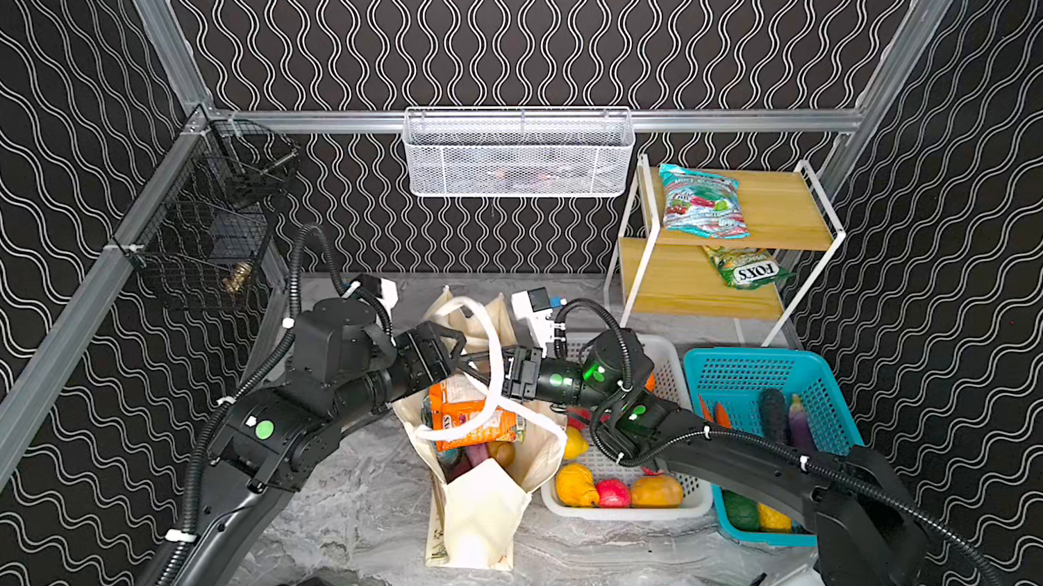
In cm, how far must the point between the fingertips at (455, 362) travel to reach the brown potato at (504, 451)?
26.1
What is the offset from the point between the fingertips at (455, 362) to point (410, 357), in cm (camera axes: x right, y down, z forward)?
-3.9, -1.1, -10.0
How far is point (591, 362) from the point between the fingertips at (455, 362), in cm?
17.9
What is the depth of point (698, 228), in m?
0.81
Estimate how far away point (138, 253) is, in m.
0.72
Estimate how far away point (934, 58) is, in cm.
81.6
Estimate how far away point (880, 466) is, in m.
0.46
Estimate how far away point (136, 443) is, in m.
0.78
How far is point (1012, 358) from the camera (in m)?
0.66
